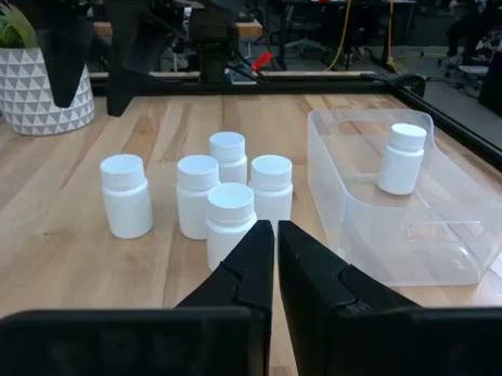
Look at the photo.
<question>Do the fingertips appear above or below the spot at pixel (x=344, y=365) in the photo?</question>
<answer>above</answer>
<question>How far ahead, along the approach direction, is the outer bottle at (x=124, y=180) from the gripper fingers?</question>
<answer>18.2 centimetres</answer>
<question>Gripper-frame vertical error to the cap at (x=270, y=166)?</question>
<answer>down by 4.1 centimetres</answer>
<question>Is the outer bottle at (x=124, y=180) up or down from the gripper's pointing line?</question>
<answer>down</answer>
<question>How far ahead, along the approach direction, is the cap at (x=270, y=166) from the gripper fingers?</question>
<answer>19.4 centimetres</answer>
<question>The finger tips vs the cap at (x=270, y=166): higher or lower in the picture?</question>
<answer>lower</answer>
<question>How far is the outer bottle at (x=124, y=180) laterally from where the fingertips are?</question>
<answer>left by 11.6 centimetres</answer>
